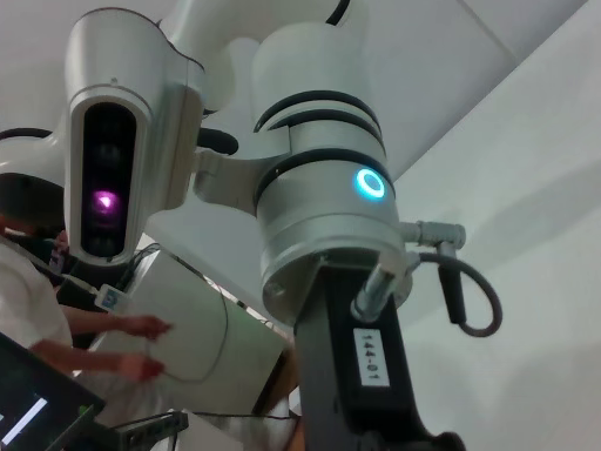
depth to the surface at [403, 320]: 602 mm.
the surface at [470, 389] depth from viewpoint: 483 mm.
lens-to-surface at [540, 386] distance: 436 mm.
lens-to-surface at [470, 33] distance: 708 mm.
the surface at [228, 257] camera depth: 852 mm.
